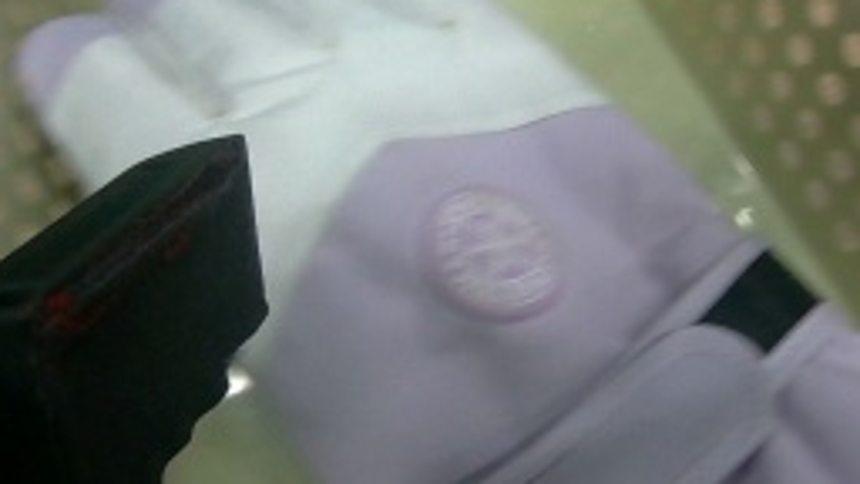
(1) What does the round badge at 495,250 measure across?
Solution: 2.5 centimetres
(2) How far would I have to move to get from the glove at 498,297 to the round badge at 495,250 in a straight line?
Solution: 1.0 centimetres
(3) From the camera, how far is the glove at 498,297?
Solution: 14.5 centimetres
